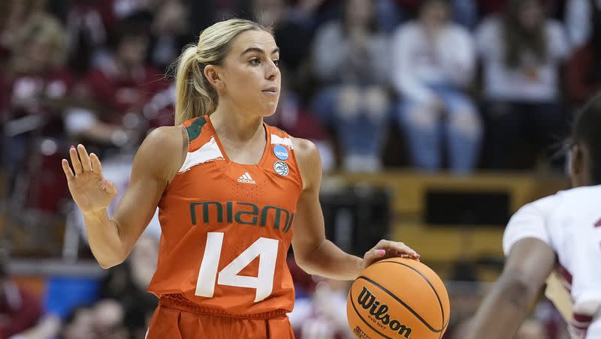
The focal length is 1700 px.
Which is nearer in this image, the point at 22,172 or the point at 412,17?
the point at 22,172

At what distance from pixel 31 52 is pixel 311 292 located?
4632 mm

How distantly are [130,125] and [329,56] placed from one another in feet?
10.6

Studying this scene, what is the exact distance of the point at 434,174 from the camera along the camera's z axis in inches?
710

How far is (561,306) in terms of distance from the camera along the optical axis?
18.1 ft

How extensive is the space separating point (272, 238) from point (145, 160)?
1.92 ft

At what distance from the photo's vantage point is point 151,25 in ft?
63.7

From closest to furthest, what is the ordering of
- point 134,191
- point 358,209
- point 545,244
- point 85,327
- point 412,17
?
1. point 545,244
2. point 134,191
3. point 85,327
4. point 358,209
5. point 412,17

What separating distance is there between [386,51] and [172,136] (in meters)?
13.2

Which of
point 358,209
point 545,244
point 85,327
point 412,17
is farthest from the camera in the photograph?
point 412,17

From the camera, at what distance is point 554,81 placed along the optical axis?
801 inches

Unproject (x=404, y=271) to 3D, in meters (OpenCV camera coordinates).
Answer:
(0.40, 0.39, 6.60)

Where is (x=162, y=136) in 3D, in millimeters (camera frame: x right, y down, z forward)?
(-524, -127, 6477)

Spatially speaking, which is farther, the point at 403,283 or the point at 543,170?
the point at 543,170

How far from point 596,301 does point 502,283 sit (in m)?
0.28

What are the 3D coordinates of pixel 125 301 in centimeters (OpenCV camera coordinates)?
(-144, 108, 1398)

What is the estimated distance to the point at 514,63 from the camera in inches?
763

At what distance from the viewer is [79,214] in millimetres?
16219

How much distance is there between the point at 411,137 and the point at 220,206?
40.6ft

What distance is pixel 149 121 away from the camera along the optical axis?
1734 centimetres

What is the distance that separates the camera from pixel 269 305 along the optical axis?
258 inches

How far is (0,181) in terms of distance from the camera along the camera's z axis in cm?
1786

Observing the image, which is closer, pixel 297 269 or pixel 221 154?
pixel 221 154
